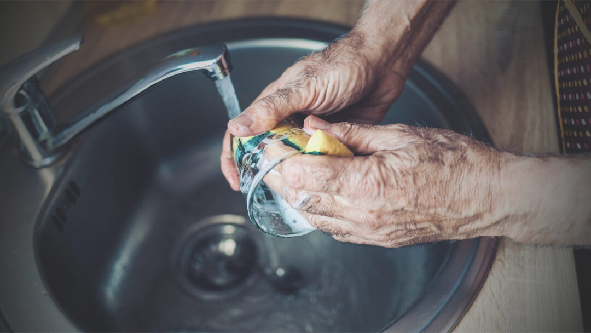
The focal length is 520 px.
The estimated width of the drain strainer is 8.4 centimetres.
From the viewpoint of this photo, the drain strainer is 55.5 centimetres away.
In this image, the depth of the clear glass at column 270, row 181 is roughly 37.2 centimetres.
